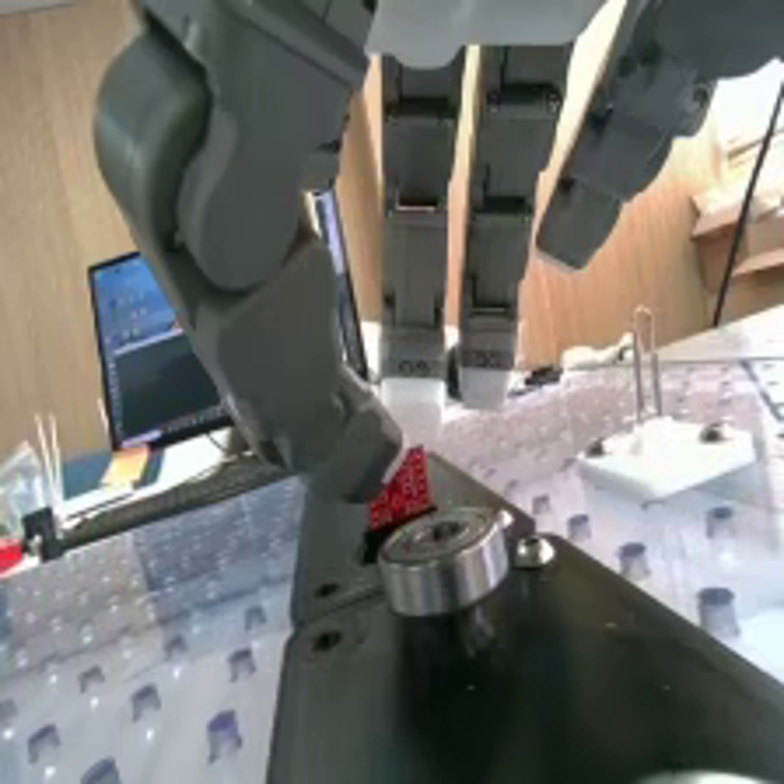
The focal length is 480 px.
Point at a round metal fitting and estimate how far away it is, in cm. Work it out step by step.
Location: (442, 561)
Opposite edges: (382, 575), (505, 550)
Size in pixels = √((505 − 382)² + (575 − 550)²) = 126 px
Actual size ≈ 2.2 cm
Depth = focal length × actual size / size in pixels = 480 × 2.2 / 126 = 8.4 cm
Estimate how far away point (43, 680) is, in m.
0.154
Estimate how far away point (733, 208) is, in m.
2.671
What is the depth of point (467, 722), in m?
0.071
